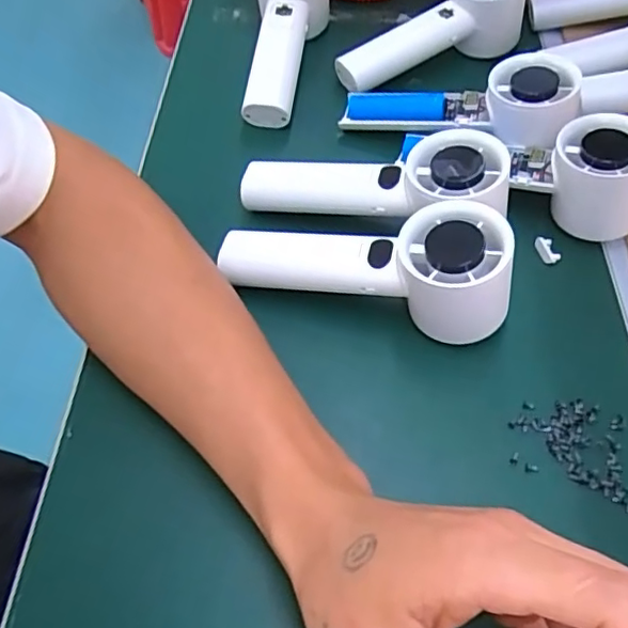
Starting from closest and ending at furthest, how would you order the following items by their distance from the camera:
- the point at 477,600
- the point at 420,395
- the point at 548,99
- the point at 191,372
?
1. the point at 477,600
2. the point at 191,372
3. the point at 420,395
4. the point at 548,99

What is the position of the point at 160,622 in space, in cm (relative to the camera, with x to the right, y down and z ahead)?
(-6.5, 13.2, 28.4)

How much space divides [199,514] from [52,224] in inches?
6.16

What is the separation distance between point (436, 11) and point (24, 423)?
1.467 ft

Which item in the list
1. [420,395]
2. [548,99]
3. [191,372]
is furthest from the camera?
[548,99]

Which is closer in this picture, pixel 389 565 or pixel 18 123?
pixel 389 565

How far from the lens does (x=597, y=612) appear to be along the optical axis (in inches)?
6.86

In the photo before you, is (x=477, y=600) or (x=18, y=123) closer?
(x=477, y=600)

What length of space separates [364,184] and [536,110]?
118mm

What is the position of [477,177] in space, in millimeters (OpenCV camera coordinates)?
(91, -75, 334)

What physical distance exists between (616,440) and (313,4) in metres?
0.369

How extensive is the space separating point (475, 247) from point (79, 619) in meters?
0.243

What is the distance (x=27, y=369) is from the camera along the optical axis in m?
0.501

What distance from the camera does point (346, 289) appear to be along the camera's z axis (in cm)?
33.5

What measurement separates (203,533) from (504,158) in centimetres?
24.4

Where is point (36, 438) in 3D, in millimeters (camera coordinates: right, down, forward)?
(-214, 95, 513)

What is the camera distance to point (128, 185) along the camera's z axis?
330mm

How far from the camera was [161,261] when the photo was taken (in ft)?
1.000

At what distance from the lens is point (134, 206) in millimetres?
320

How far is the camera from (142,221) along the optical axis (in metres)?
0.315

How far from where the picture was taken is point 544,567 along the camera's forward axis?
0.184m

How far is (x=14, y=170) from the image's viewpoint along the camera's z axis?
293mm
